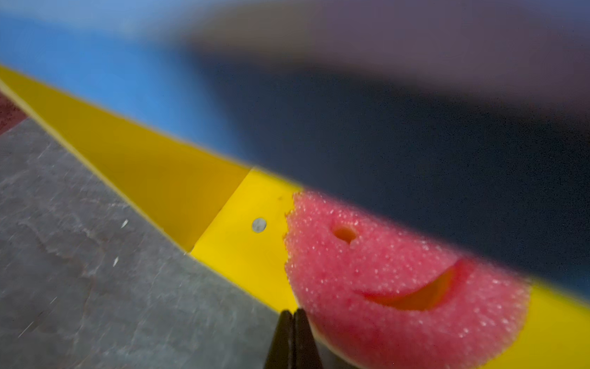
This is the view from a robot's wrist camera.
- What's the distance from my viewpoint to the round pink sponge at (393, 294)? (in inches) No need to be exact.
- 4 in
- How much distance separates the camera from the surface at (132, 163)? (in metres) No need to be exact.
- 0.10 m
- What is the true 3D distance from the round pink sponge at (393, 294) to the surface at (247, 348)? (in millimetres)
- 86 mm
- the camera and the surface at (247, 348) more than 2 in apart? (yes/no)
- yes
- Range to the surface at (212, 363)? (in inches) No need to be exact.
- 5 in
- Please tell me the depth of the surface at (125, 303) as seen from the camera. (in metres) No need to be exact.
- 0.15 m
